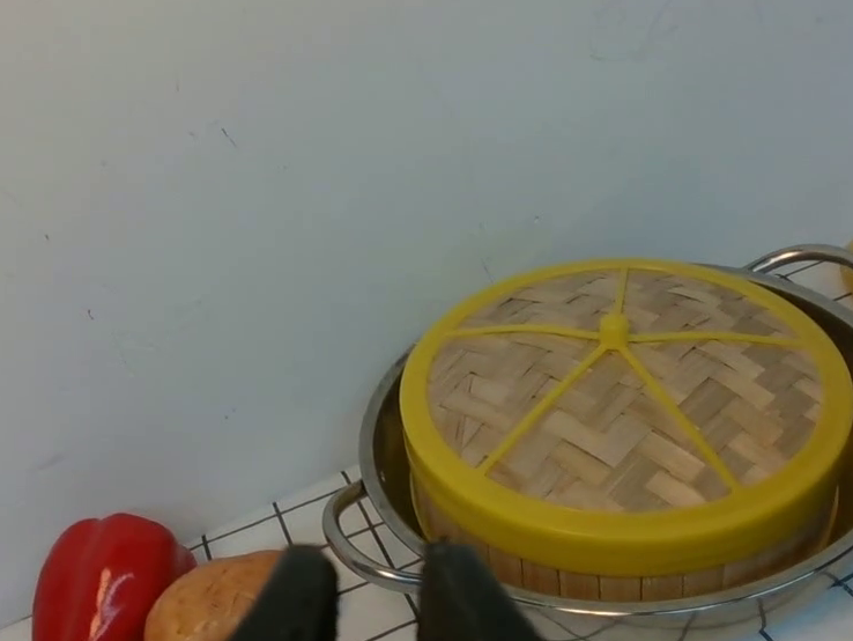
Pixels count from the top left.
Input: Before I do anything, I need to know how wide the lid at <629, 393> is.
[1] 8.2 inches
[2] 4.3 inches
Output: [1] 8.2 inches
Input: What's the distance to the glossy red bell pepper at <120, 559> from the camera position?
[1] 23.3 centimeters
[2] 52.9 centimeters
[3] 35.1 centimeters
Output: [2] 52.9 centimeters
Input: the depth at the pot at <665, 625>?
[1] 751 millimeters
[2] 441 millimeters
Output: [2] 441 millimeters
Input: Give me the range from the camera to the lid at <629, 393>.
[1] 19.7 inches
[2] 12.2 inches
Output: [1] 19.7 inches
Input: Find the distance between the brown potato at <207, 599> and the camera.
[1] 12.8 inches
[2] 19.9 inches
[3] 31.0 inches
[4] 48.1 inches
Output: [2] 19.9 inches
